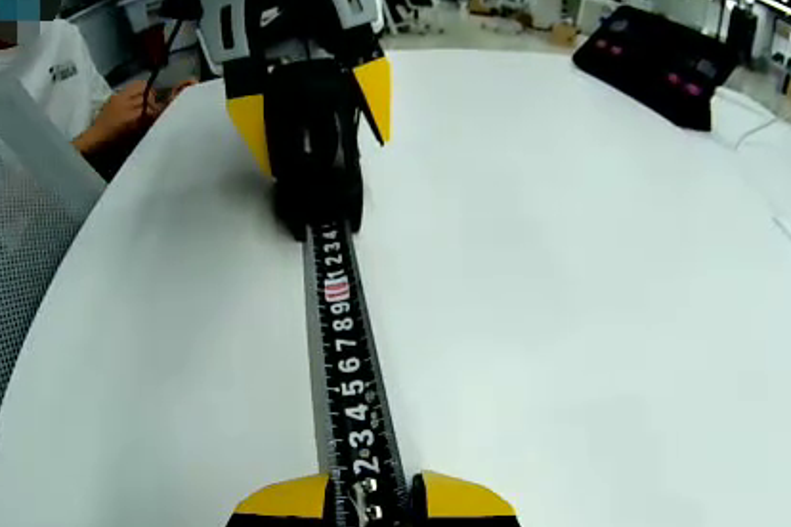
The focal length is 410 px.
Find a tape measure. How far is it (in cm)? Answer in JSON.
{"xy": [360, 449], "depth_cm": 12.4}
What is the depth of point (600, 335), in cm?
16.2
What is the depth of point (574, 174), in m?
0.25
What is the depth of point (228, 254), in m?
0.22
